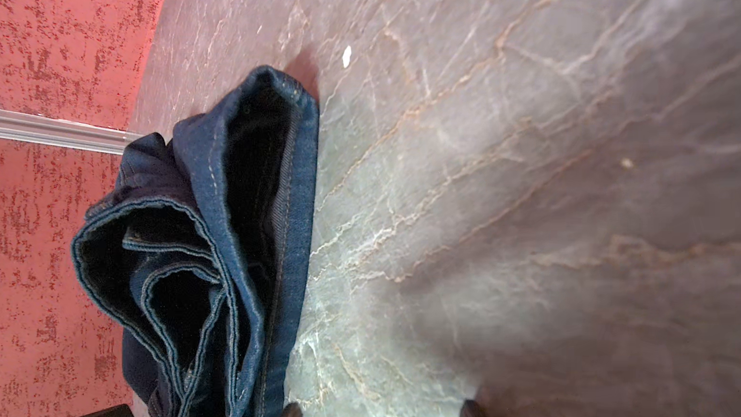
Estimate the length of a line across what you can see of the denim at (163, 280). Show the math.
Real span ≈ 11.9 cm
Edge pixels: (76, 271), (303, 296)
Span in the image = √((303 - 76)² + (296 - 271)²) = 228 px
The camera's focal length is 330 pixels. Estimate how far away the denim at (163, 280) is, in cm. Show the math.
Distance = focal length × real span / span in the image = 330 × 11.9 / 228 = 17.2 cm
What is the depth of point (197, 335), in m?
0.185
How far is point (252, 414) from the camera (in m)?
0.170
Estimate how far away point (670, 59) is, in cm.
6.5
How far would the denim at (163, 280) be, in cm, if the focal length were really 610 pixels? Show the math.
Distance = focal length × real span / span in the image = 610 × 11.9 / 228 = 31.8 cm
